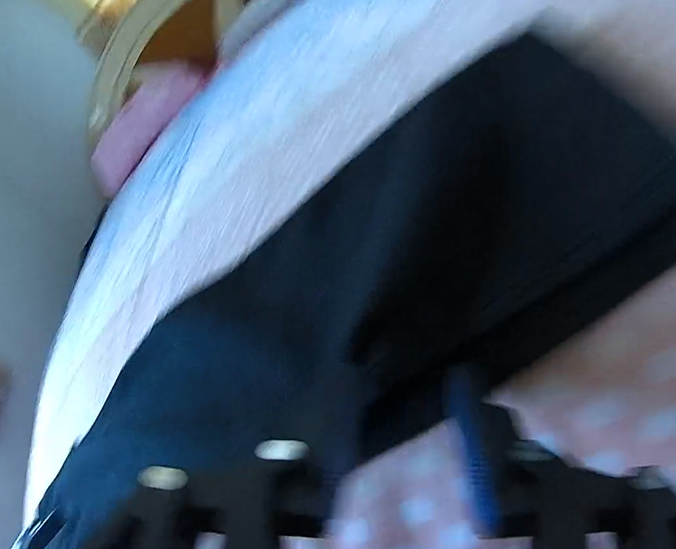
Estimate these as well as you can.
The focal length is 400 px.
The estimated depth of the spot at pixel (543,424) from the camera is 0.10m.
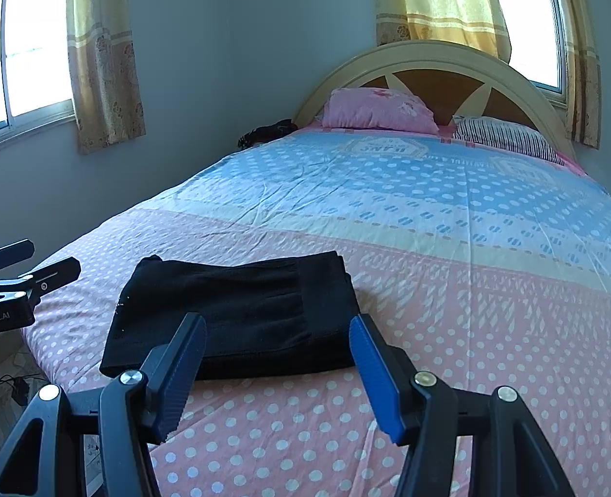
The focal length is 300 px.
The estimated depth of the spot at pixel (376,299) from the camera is 0.33m.
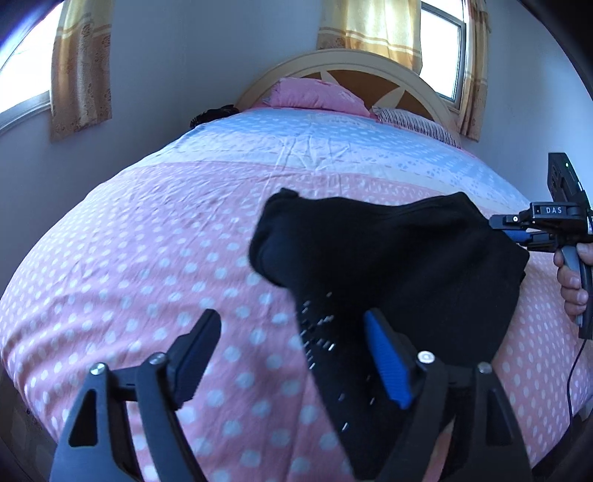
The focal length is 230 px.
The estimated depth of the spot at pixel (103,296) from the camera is 0.12m.
